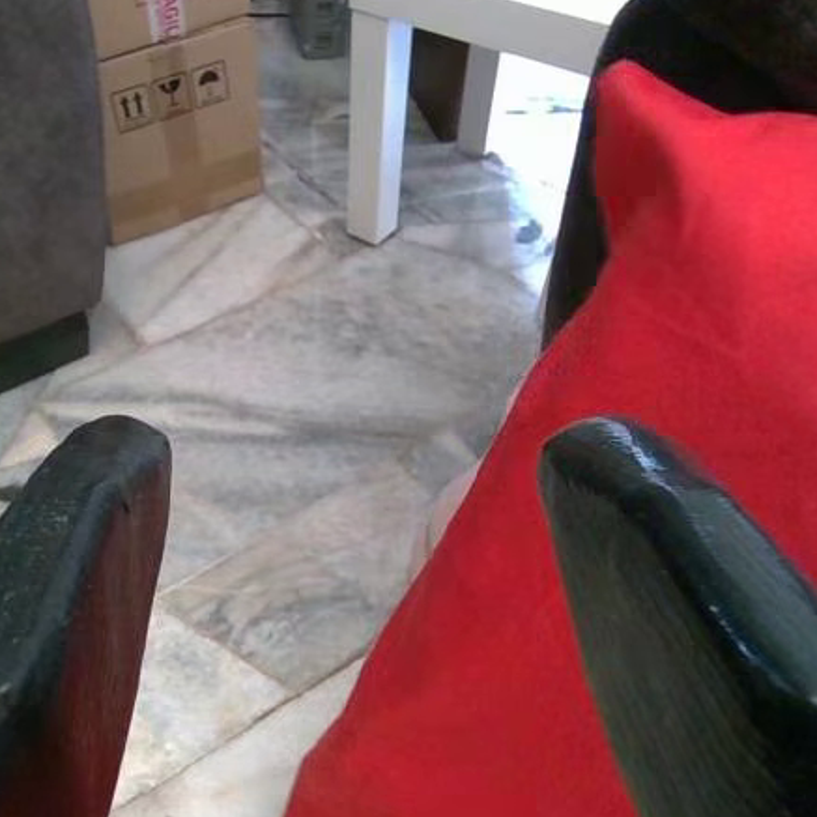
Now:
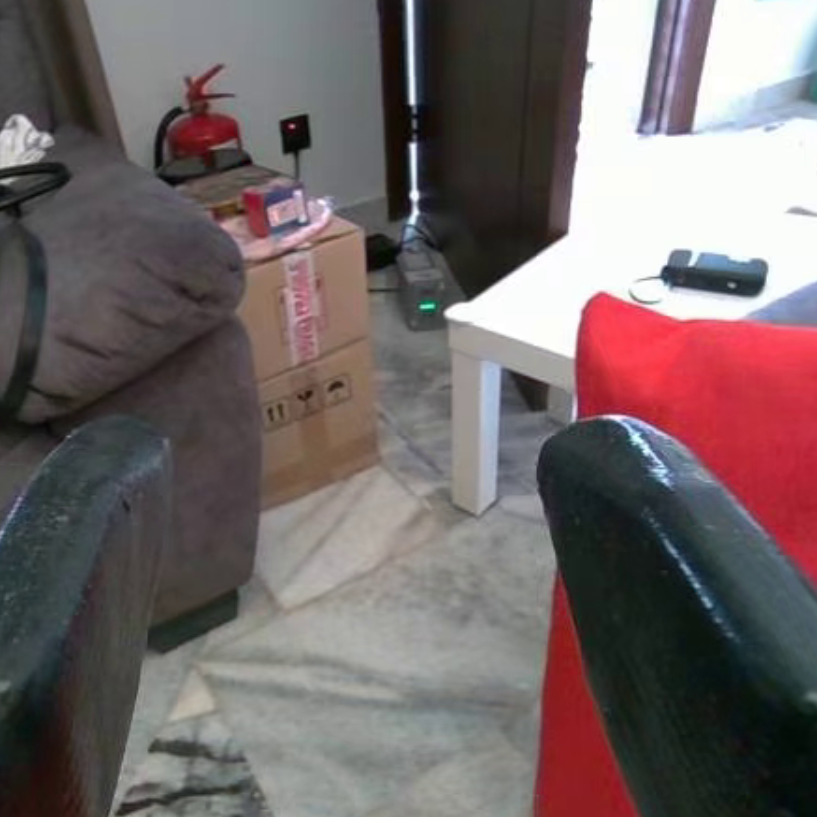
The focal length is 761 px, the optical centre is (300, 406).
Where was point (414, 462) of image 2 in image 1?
[304, 192]
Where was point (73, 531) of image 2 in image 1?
on the gripper
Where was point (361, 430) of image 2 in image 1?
[242, 145]
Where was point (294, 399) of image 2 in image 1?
[155, 89]
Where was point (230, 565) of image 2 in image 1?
[71, 277]
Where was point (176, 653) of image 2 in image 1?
[13, 394]
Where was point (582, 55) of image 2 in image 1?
out of view
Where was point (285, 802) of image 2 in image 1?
hidden
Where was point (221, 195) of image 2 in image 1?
out of view
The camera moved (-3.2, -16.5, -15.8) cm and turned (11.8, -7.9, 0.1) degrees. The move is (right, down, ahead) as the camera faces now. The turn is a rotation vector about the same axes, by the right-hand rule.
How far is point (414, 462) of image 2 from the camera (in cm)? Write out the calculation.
Same point in image 1: (304, 192)
Lens distortion: small
Without the rotation = (304, 192) rotated by (-11.8, 7.9, -0.1) degrees = (408, 353)
Disparity in y = 353 - 462 = -109 px
Pixels from centre = 353 - 406 = -53 px
Depth = (focal length × move down - pixels from centre × move ahead) / disparity = (761 × (-16.5) - (-53) × (-15.8)) / (-109) = (-12556.5 - 837.4) / (-109) = -13393.9 / (-109) = 122.9 cm
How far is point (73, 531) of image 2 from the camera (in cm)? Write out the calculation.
Same point in image 1: it moves with the camera, so can't triangulate
Depth ≈ 7.0 cm
